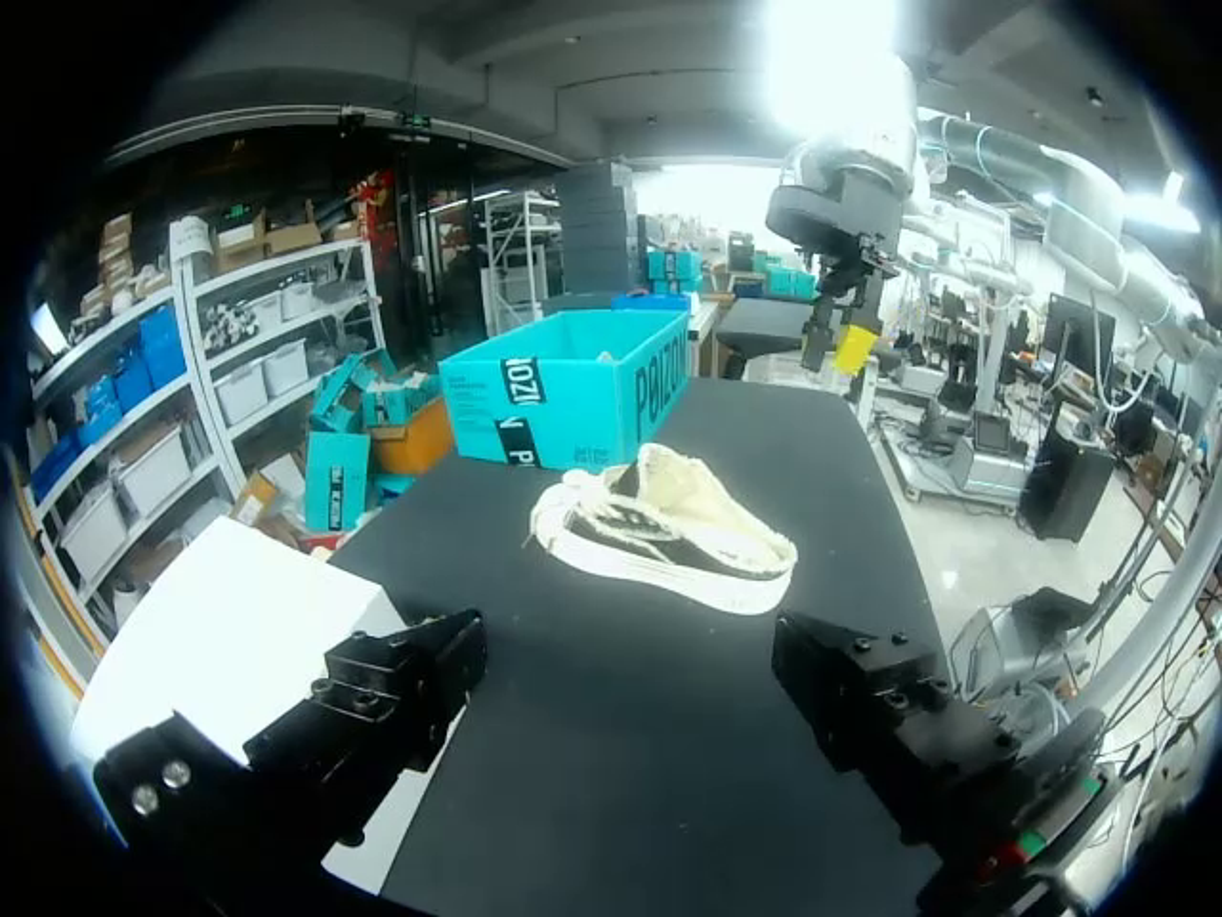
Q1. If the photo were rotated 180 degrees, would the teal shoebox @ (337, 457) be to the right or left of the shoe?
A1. Right

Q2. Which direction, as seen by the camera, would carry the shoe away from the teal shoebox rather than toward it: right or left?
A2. Right

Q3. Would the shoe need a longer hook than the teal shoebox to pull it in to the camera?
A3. No

